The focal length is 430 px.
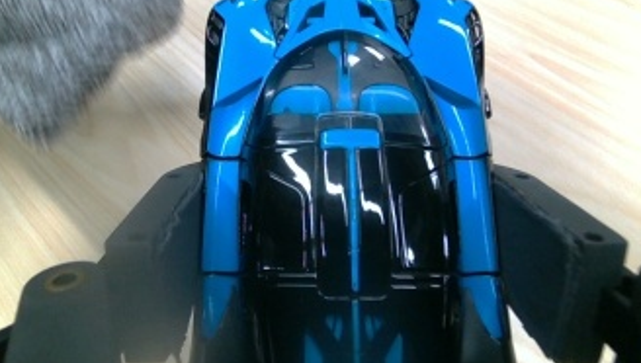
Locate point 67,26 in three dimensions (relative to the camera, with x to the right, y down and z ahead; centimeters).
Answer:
(-8.9, -5.5, 14.4)

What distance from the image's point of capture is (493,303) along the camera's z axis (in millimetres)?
77

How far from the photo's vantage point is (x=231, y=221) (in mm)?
78

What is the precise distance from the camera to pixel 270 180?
0.081m

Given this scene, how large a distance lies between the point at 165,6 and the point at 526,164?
0.171 meters

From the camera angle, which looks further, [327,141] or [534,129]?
[534,129]

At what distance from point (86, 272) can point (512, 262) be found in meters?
0.072

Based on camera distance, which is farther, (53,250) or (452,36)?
(53,250)

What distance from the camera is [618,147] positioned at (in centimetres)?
19.7

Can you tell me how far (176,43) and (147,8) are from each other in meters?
0.084

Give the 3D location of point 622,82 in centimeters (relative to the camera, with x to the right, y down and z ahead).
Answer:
(14.7, -4.8, 21.0)

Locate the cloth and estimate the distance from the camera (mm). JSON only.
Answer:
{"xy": [47, 32], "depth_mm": 143}

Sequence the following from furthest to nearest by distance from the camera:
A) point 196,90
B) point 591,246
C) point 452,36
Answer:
point 196,90 > point 452,36 > point 591,246

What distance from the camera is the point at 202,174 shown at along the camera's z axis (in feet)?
0.272

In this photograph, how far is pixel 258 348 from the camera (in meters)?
0.078

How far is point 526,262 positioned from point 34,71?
159mm

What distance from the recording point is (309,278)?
3.06 inches

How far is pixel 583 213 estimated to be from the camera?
0.239 ft
